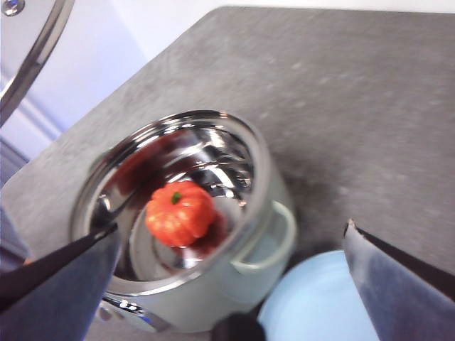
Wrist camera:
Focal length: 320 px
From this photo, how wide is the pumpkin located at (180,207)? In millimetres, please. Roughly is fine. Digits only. 78
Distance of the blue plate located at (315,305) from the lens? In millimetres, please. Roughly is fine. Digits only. 348
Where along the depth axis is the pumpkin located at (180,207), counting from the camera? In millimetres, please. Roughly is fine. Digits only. 366
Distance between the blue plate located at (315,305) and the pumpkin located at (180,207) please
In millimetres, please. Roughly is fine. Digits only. 182
